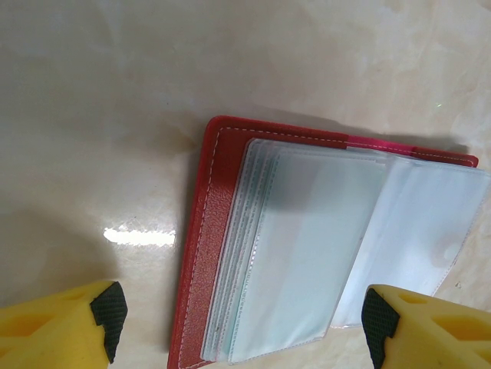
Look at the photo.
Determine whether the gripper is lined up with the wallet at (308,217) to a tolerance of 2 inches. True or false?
true

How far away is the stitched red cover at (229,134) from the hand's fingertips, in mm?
50 millimeters

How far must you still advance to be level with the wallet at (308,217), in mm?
27 millimeters

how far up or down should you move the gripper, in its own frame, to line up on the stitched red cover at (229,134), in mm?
up 46 millimeters

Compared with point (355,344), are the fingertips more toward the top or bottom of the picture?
top

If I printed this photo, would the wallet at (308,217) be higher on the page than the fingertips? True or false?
true

